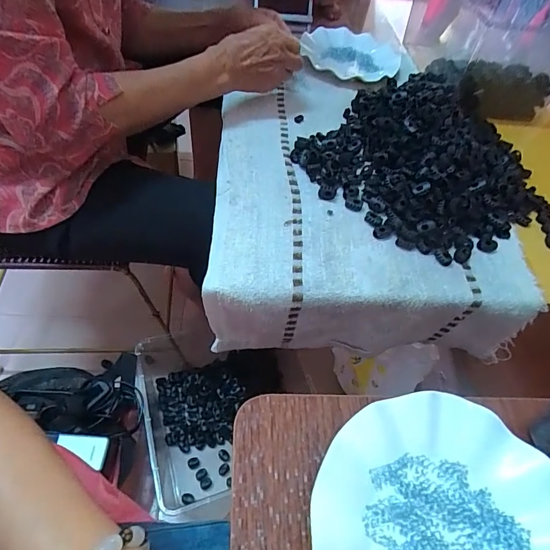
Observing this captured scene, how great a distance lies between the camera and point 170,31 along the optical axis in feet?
2.21

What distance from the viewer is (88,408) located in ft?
1.97

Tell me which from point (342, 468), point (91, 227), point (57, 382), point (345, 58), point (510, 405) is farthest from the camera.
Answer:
point (345, 58)

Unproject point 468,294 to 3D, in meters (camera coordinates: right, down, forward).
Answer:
(0.211, 0.021, 0.431)

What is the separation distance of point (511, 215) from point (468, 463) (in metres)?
0.34

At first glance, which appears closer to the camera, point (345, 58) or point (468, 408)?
point (468, 408)

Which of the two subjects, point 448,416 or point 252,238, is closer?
point 448,416

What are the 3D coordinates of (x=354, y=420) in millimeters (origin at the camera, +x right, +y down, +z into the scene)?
(58, 106, 288)

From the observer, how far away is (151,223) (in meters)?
0.53

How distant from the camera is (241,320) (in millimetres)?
448

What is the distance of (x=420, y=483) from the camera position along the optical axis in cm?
28.1

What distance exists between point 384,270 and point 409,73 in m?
0.44

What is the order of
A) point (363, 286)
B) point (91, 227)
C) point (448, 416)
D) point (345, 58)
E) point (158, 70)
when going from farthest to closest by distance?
point (345, 58) > point (91, 227) > point (158, 70) > point (363, 286) > point (448, 416)

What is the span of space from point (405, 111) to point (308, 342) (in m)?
0.34

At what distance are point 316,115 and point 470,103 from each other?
25.8 centimetres

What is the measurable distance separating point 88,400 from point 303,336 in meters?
0.36

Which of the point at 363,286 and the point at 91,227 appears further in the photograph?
the point at 91,227

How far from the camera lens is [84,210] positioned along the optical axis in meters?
0.52

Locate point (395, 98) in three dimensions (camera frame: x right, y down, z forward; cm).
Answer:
(17.0, -25.1, 56.0)

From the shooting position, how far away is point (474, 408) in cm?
30.3

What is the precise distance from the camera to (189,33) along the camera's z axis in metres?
0.66

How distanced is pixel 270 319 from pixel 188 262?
0.18 m

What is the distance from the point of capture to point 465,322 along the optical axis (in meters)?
0.47
